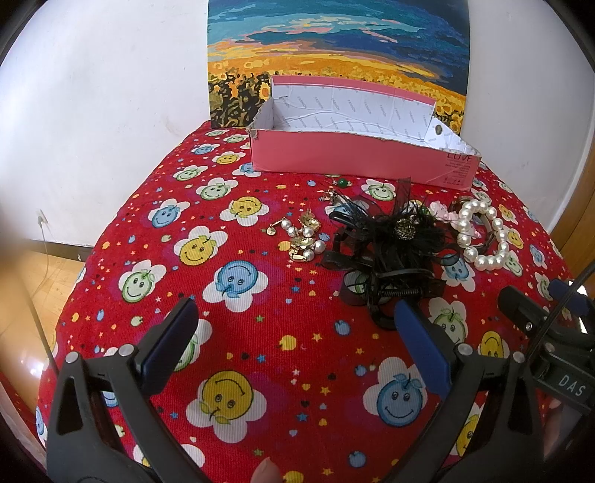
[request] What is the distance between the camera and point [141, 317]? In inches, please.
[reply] 4.5
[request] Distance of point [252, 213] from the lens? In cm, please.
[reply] 18.6
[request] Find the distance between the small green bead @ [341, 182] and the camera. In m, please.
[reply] 0.212
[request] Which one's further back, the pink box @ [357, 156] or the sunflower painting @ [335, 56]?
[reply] sunflower painting
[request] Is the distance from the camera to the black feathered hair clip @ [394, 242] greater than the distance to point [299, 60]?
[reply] No.
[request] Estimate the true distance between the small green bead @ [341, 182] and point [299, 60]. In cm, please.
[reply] 25.3
